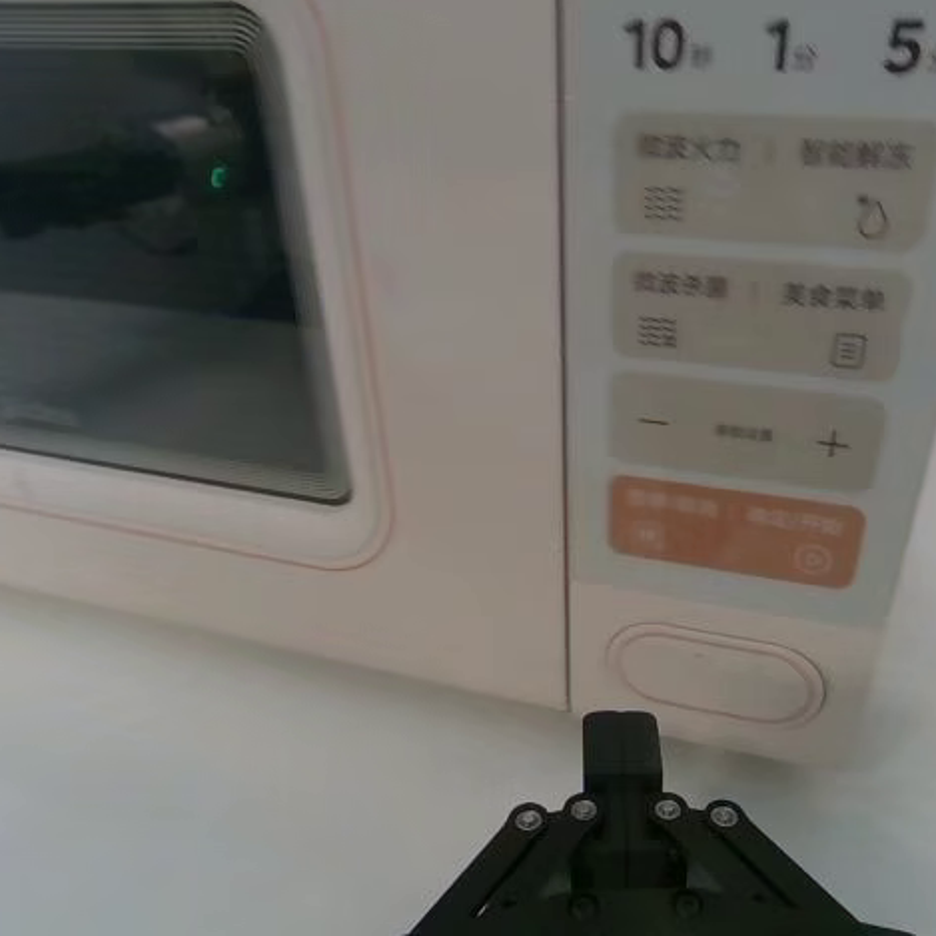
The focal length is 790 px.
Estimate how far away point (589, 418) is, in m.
0.183
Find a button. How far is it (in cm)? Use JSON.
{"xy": [681, 667], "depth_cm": 21.3}
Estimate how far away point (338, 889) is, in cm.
20.4
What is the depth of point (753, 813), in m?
0.224
